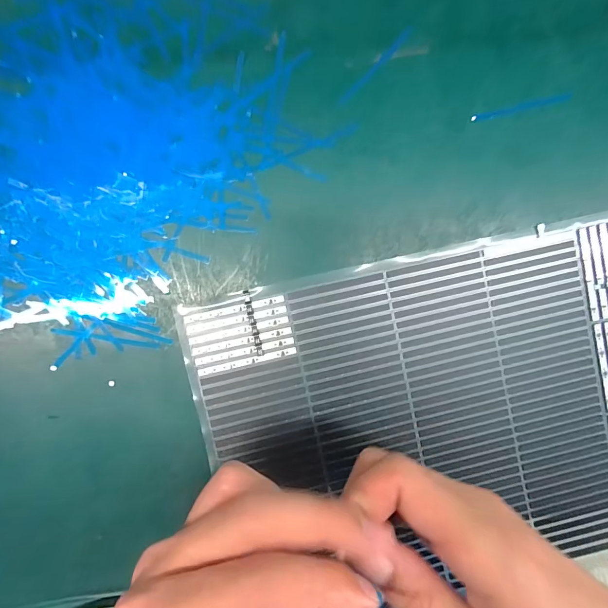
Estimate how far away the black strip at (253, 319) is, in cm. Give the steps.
Endpoints: (245, 290), (260, 355)
True size ≈ 4.0 cm
Size in pixels = √((260 - 245)² + (355 - 290)²) = 67 px
Focal length ≈ 340 px
Depth = focal length × true size / size in pixels = 340 × 4.0 / 67 = 20.3 cm
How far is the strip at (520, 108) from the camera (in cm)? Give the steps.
Endpoints: (470, 120), (571, 95)
True size ≈ 6.3 cm
Size in pixels = √((571 - 470)² + (120 - 95)²) = 104 px
Depth = focal length × true size / size in pixels = 340 × 6.3 / 104 = 20.6 cm
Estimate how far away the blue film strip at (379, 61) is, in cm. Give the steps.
Endpoints: (411, 31), (340, 103)
True size ≈ 5.9 cm
Size in pixels = √((411 - 340)² + (103 - 31)²) = 101 px
Depth = focal length × true size / size in pixels = 340 × 5.9 / 101 = 19.9 cm
